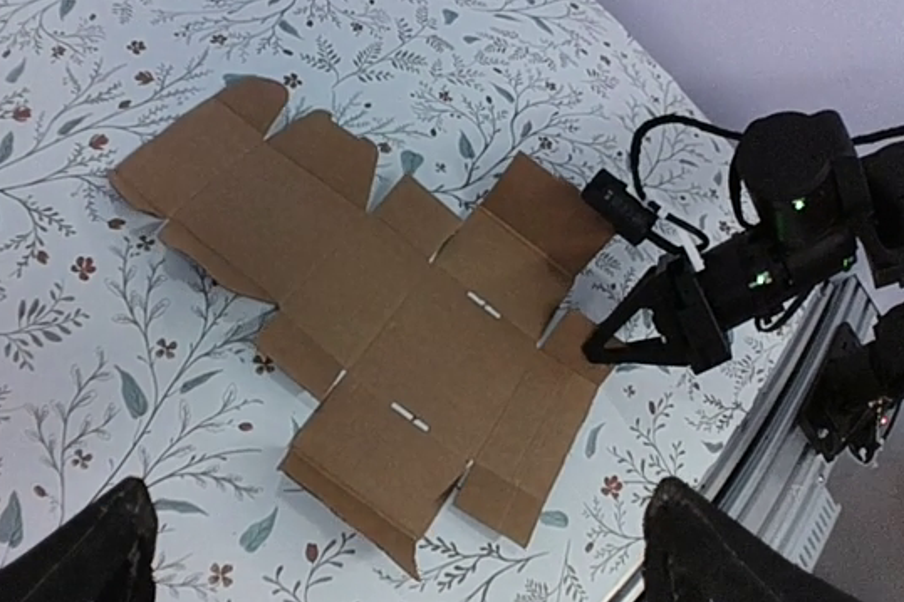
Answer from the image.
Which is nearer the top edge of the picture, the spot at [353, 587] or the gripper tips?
the gripper tips
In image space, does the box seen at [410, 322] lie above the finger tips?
yes
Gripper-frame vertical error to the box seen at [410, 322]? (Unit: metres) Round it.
down 0.14
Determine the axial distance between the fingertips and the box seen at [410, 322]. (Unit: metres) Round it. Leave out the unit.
0.26
